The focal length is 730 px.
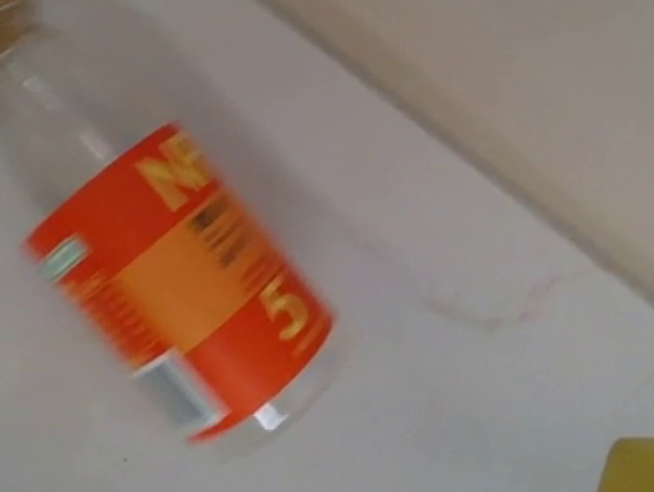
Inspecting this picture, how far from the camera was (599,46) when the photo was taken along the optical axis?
25.5 cm

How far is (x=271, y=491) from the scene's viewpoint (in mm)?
258

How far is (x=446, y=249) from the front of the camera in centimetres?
31.4

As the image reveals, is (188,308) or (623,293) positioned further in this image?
(623,293)

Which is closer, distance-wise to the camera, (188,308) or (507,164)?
(188,308)

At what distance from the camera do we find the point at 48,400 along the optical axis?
22.1 cm

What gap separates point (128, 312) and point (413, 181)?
15.5 centimetres

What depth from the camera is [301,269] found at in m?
0.28

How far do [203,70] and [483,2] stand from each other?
0.333ft

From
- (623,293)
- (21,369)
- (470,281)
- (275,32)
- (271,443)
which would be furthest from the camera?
(623,293)

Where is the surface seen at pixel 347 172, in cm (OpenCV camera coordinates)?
(0.7, -3.0, 29.2)

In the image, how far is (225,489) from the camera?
0.815ft

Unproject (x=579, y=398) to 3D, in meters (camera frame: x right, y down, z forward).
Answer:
(0.110, 0.067, 0.342)

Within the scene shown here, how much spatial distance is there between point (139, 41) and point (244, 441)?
0.481ft

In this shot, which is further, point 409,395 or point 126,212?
point 409,395

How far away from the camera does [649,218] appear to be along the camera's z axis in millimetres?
326

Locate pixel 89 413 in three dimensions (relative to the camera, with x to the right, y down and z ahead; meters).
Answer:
(-0.076, 0.054, 0.227)

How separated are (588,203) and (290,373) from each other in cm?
19.0

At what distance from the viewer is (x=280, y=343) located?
0.20 meters

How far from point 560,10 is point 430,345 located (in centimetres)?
13.5

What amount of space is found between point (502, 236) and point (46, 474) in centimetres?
21.1

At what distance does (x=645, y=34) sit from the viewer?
24.3 centimetres

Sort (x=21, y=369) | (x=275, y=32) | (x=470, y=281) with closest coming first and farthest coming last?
1. (x=21, y=369)
2. (x=275, y=32)
3. (x=470, y=281)
